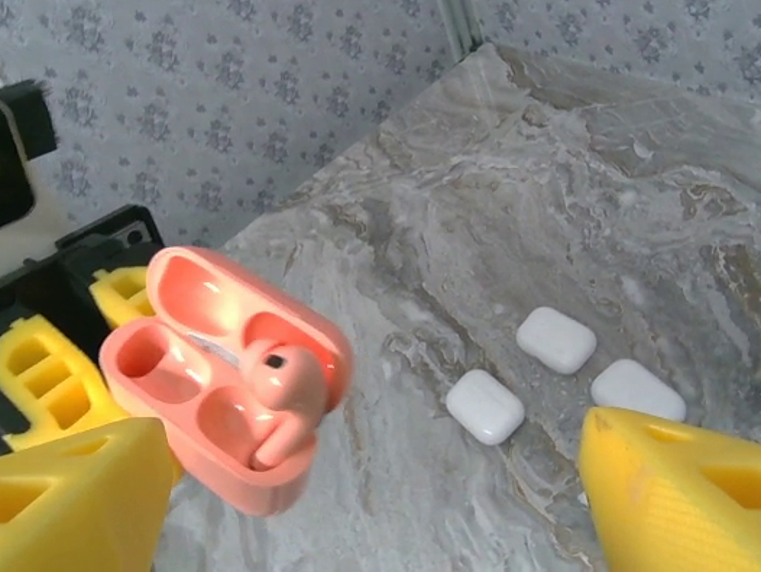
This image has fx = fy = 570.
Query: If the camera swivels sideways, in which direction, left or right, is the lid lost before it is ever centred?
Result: right
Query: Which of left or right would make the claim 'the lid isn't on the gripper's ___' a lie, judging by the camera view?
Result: left
